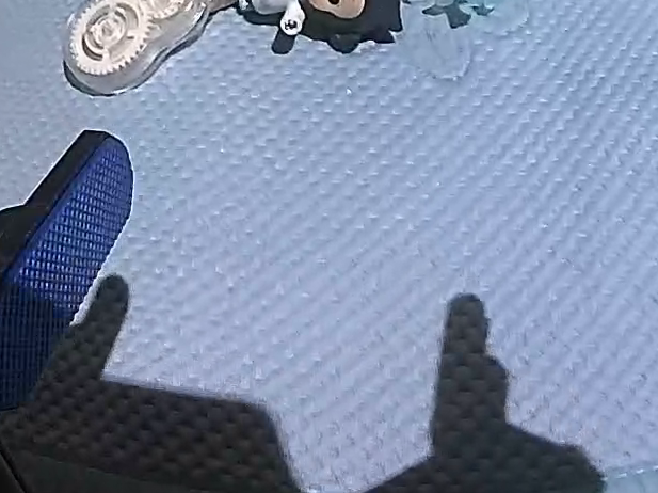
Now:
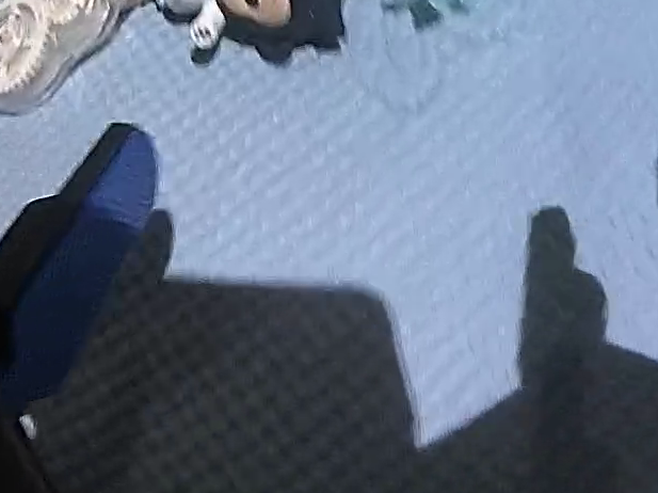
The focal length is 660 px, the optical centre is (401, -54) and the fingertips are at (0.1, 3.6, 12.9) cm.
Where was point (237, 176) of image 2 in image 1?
[319, 134]
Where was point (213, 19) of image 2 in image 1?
[297, 15]
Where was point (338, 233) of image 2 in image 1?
[404, 172]
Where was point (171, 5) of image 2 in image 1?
[256, 7]
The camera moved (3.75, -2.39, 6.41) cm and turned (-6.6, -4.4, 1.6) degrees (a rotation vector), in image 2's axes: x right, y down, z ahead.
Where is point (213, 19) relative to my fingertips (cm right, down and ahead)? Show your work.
In image 1: (297, 15)
Lens distortion: small
Without the rotation = (297, 15) rotated by (6.6, 4.4, -1.6) degrees = (350, -59)
Shift in x = 350 − 213 = 137 px
Pixels from centre = 350 − 401 = -51 px
Depth = (focal length × move right − pixels from centre × move ahead) / shift = (660 × 3.75 − (-51) × 6.41) / 137 = (2475 − (-326.91)) / 137 = 2801.91 / 137 = 20.5 cm
Right of the camera ≈ -6.0 cm
Down from the camera ≈ 2.4 cm
From the fingertips = (right, down, depth) − fingertips = (-6.0, 2.4, 20.5) − (0.1, 3.6, 12.9) = (-6.1, -1.2, 7.6) cm
Between the fingers? no
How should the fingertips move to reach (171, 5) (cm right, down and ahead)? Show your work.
In image 1: (256, 7)
Lens distortion: small
Without the rotation = (256, 7) rotated by (6.6, 4.4, -1.6) degrees = (310, -66)
Shift in x = 310 − 171 = 139 px
Pixels from centre = 310 − 401 = -91 px
Depth = (focal length × move right − pixels from centre × move ahead) / shift = (660 × 3.75 − (-91) × 6.41) / 139 = (2475 − (-583.31)) / 139 = 3058.31 / 139 = 22.0 cm
Right of the camera ≈ -8.1 cm
Down from the camera ≈ 2.1 cm
From the fingertips = (right, down, depth) − fingertips = (-8.1, 2.1, 22.0) − (0.1, 3.6, 12.9) = (-8.2, -1.5, 9.1) cm
Between the fingers? no
